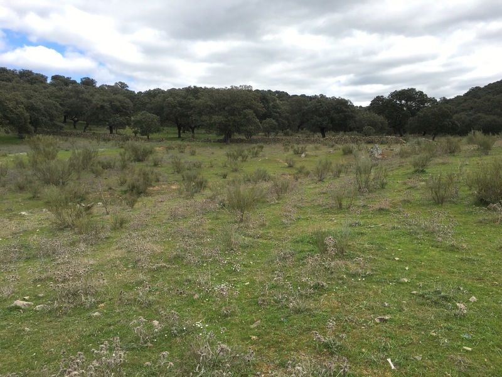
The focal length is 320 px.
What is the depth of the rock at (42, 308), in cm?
418.0
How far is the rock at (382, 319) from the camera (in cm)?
341.0
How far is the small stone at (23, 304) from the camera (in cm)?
434.0
